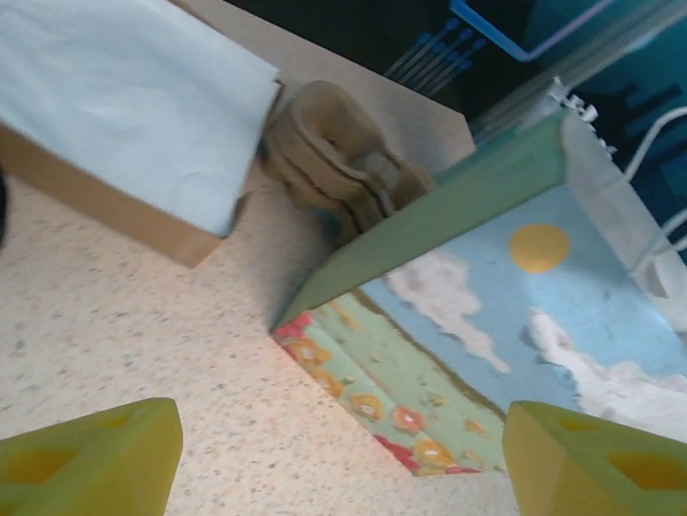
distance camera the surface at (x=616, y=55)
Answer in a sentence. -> By my estimate, the surface at (x=616, y=55) is 0.733 m from the camera.
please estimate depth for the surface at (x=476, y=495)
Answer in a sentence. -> The distance from the camera to the surface at (x=476, y=495) comes out to 0.482 m.
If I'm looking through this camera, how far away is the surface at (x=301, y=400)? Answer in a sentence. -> Seen from the camera, the surface at (x=301, y=400) lies at a depth of 0.386 m.
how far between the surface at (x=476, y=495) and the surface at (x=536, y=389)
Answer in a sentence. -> The vector from the surface at (x=476, y=495) to the surface at (x=536, y=389) has a length of 0.256 m.
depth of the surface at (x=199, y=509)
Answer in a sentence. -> The distance between the lens and the surface at (x=199, y=509) is 0.300 m.
